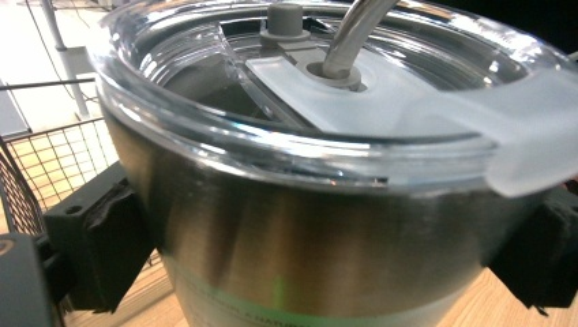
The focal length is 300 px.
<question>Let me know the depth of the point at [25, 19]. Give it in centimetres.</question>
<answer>253.1 centimetres</answer>
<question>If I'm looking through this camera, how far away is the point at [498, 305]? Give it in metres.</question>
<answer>0.236 metres</answer>
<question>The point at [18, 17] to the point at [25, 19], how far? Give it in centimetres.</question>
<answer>8.7 centimetres</answer>
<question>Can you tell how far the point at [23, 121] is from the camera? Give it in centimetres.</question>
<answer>151.1 centimetres</answer>
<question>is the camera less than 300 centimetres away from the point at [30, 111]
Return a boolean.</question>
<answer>true</answer>
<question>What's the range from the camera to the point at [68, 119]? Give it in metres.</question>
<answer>1.753 metres</answer>
